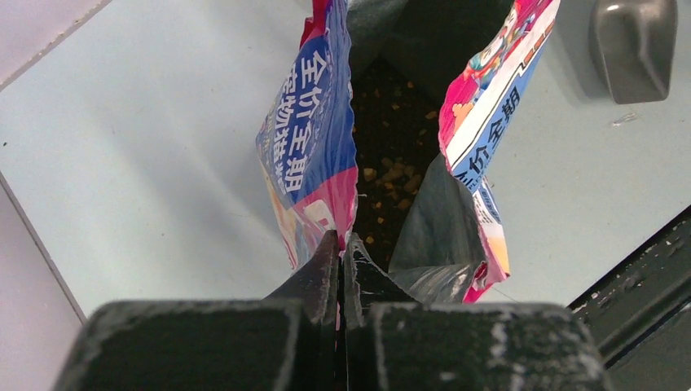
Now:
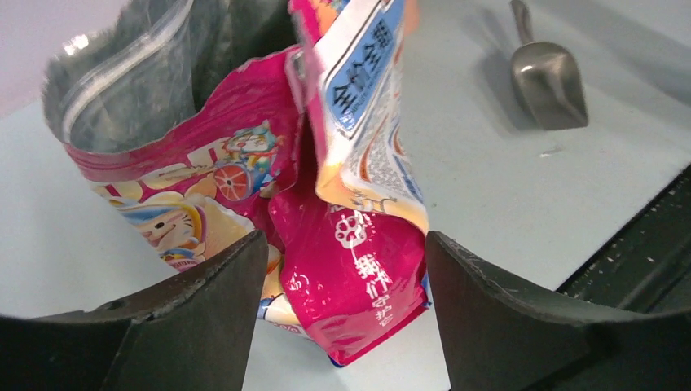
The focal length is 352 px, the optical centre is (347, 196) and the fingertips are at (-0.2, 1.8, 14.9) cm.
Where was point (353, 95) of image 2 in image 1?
[469, 178]
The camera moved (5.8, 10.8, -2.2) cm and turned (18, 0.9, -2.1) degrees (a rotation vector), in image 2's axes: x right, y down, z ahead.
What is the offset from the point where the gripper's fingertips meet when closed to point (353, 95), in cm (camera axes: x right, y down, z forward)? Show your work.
Same point in image 1: (469, 178)
Lens distortion: small
Without the rotation = (469, 178) rotated by (-18, -0.9, 2.1) degrees = (466, 295)
Shift in y = 295 − 95 = 200 px
Pixels from centre = 295 − 196 = 99 px
Depth = (focal length × move down − pixels from centre × move ahead) / shift = (352 × 10.8 − 99 × (-2.2)) / 200 = (3801.6 − (-217.8)) / 200 = 4019.4 / 200 = 20.1 cm
Right of the camera = (x − centre x) × depth / focal length = (353 − 347) × 20.1 / 352 = 0.3 cm
Down from the camera = (y − centre y) × depth / focal length = (95 − 196) × 20.1 / 352 = -5.8 cm
From the fingertips = (right, down, depth) − fingertips = (0.3, -5.8, 20.1) − (-0.2, 1.8, 14.9) = (0.5, -7.6, 5.2) cm
Between the fingers? no
